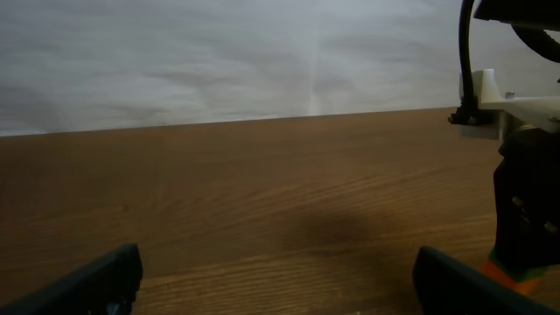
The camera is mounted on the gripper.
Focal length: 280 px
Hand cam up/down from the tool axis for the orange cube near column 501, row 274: down
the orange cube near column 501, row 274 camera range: 22.5cm
